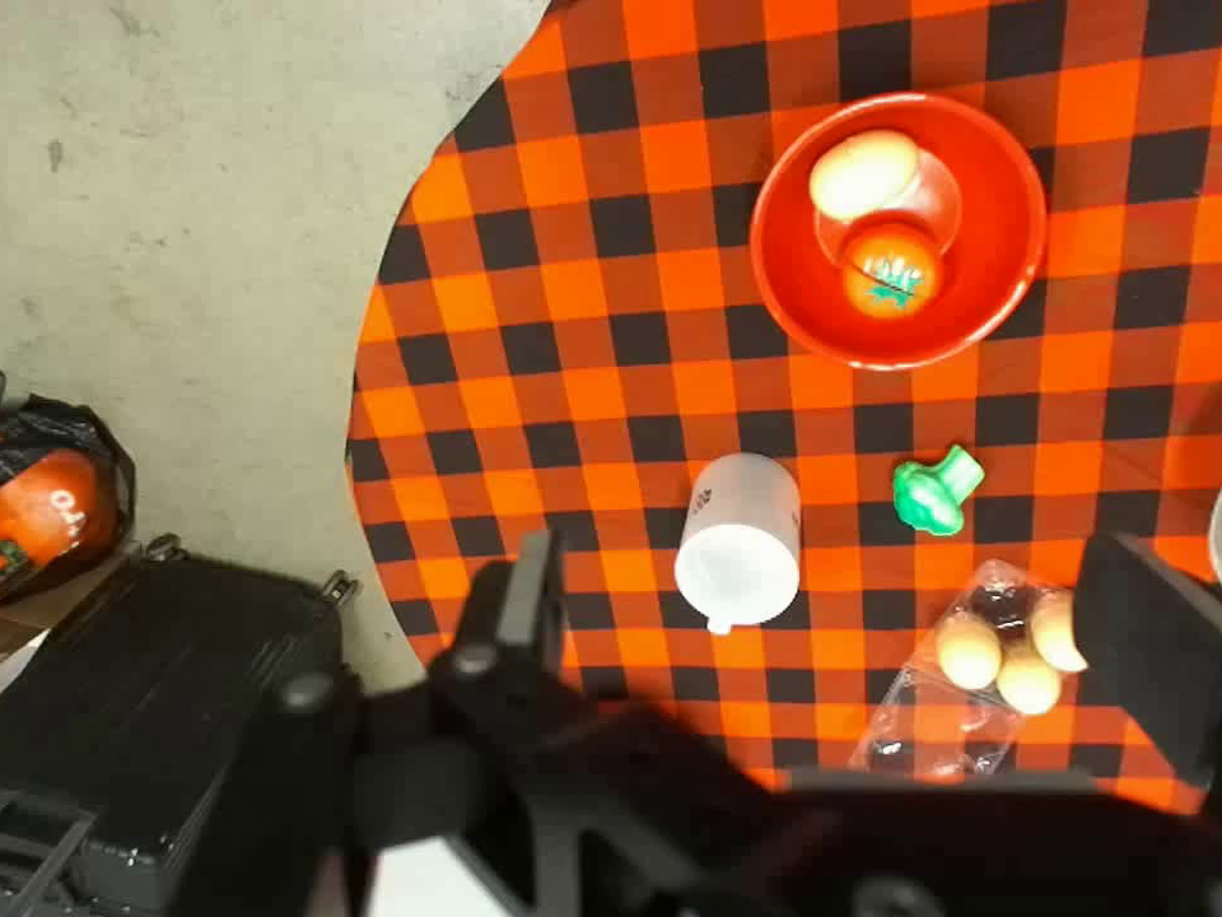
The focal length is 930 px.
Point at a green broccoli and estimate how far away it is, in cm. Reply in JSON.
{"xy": [933, 489], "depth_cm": 65.2}
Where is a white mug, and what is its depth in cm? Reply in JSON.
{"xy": [738, 540], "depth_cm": 61.6}
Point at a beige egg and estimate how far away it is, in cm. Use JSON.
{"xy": [864, 175], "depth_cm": 54.1}
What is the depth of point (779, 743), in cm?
84.0
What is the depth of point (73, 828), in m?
1.299
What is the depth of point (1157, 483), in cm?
64.7
